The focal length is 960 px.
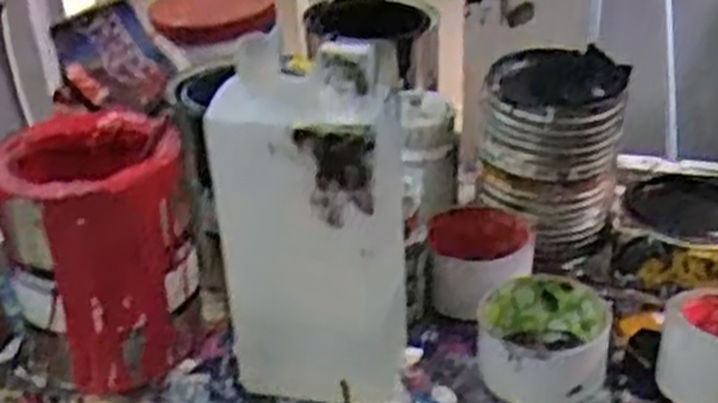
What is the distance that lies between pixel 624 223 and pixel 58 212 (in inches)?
17.58

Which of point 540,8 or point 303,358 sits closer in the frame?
point 303,358

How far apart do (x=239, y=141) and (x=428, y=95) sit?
0.257m

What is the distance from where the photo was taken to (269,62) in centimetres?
51.7

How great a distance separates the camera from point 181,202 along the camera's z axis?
23.61 inches

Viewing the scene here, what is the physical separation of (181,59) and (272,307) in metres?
0.238

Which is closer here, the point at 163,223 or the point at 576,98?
the point at 163,223

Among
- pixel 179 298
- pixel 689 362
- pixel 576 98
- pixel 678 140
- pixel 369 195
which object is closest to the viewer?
pixel 369 195

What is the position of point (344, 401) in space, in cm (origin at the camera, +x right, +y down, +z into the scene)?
(-0.8, 12.2, 58.9)

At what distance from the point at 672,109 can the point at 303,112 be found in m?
2.105

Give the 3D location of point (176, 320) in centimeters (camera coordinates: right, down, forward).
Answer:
(-11.5, 7.6, 62.8)

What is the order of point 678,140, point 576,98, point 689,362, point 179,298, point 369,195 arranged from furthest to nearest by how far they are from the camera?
point 678,140, point 576,98, point 179,298, point 689,362, point 369,195

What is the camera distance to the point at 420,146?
72.1 centimetres

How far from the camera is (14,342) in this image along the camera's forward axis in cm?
67.1

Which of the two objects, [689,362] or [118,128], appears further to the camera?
[118,128]

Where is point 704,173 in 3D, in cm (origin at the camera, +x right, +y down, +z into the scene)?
(32.5, -2.6, 87.2)

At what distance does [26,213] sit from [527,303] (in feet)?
1.002

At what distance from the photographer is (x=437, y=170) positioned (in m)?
0.740

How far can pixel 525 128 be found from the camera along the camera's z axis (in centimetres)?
65.6

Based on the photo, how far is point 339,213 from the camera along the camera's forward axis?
51.6 centimetres

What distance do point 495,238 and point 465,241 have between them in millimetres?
22

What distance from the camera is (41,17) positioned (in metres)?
2.075

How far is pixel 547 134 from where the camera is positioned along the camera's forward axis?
0.652m
